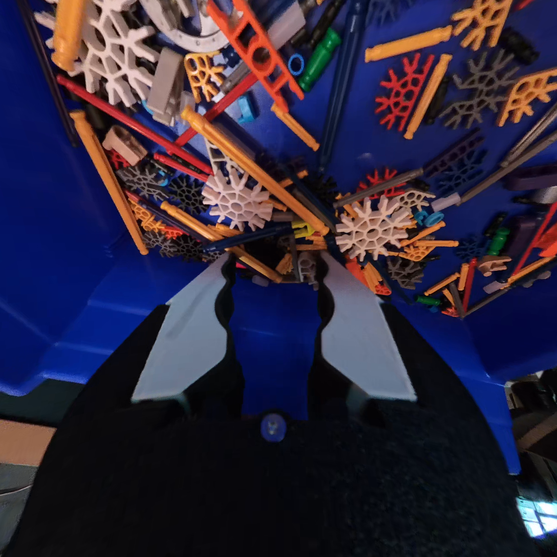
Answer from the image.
**How far does the surface at 498,433 lie from the point of view of this shot? Measure in centimetres. No need to be exact. Answer in JSON.**
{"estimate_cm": 15}

**The surface at 153,198 — depth? Measure in centimetres. No need to be exact. Answer in JSON.**
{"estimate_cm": 14}

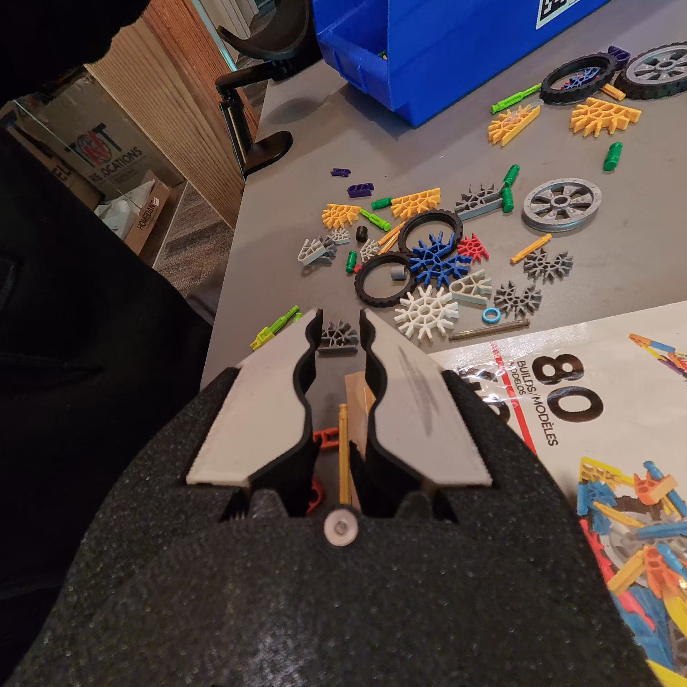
**How far does the surface at 81,164 lie from the point of view of this shot? Measure in centimetres. No need to be exact. Answer in JSON.**
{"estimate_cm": 230}

**The surface at 303,94 — depth? Measure in centimetres. No need to be exact. Answer in JSON.**
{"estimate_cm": 41}

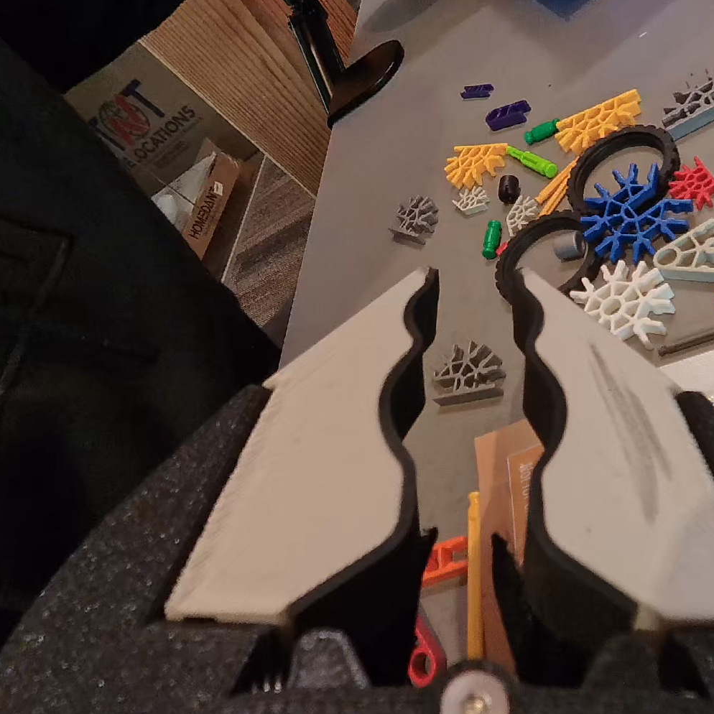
**How far does the surface at 682,559 lie from the point of view of this shot? Measure in centimetres. No need to be exact. Answer in JSON.**
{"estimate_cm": 6}

**The surface at 394,546 — depth? Measure in centimetres. No need to be exact. Answer in JSON.**
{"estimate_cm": 7}

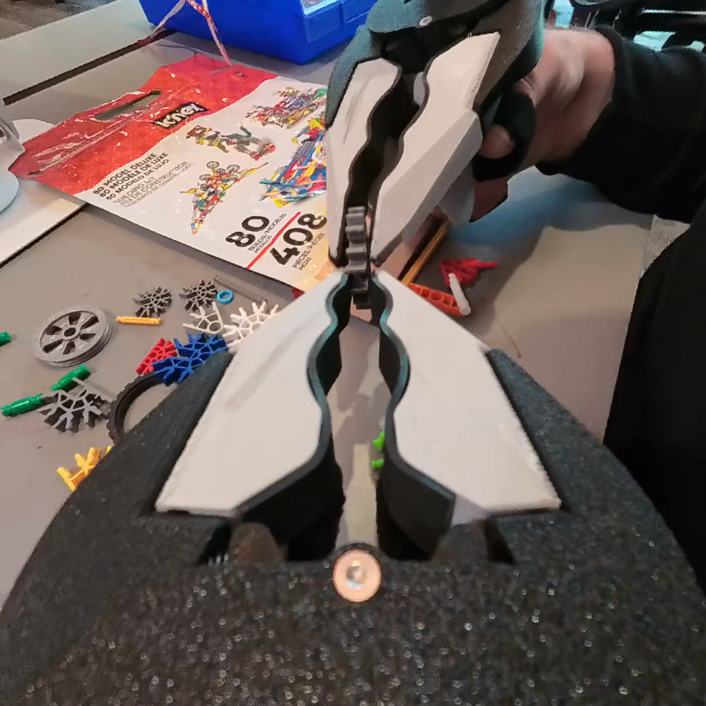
**How far does the surface at 495,606 lie from the point of view of this shot? Measure in centimetres. No need to be exact. Answer in JSON.**
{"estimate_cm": 5}

**The surface at 437,228 — depth? Measure in centimetres. No need to be exact. Answer in JSON.**
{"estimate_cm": 28}

